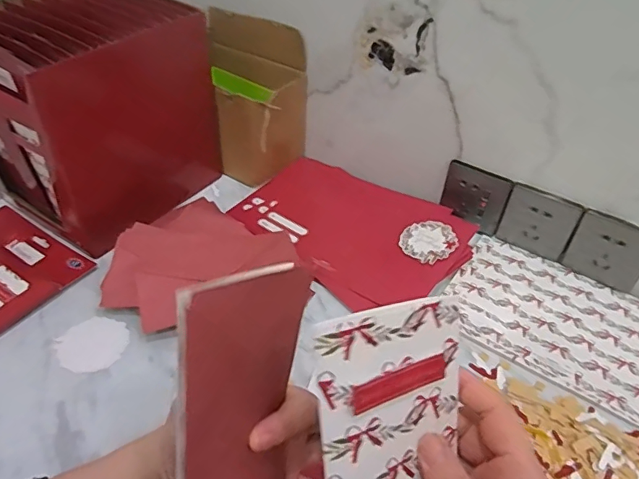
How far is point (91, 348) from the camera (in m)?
0.52
